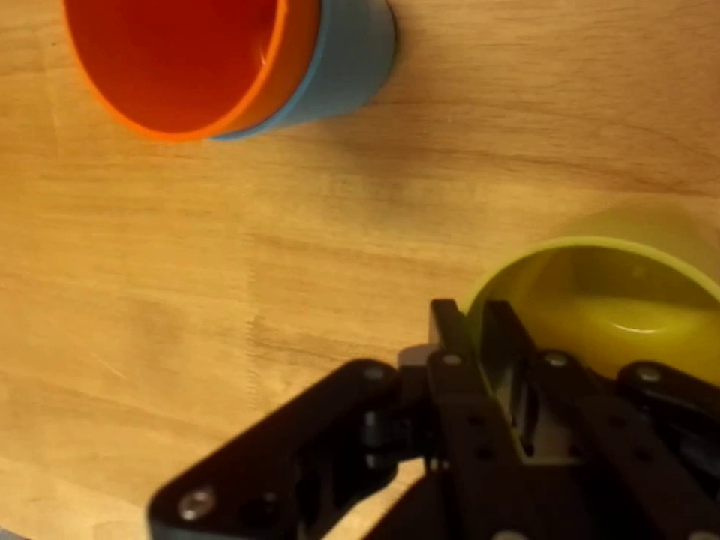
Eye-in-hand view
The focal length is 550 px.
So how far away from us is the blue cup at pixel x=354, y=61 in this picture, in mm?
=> Around 187 millimetres.
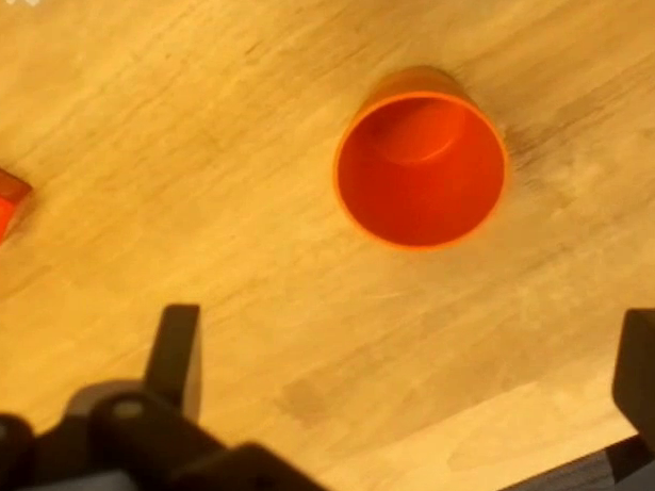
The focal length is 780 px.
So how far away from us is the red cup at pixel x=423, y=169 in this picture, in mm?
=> Around 434 millimetres.
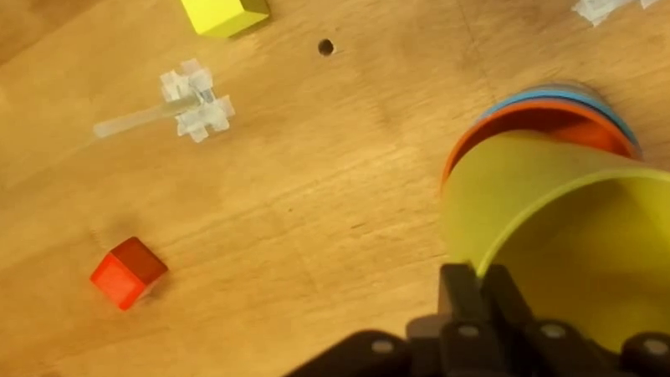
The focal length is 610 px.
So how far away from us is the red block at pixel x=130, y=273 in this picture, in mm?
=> Around 447 millimetres.
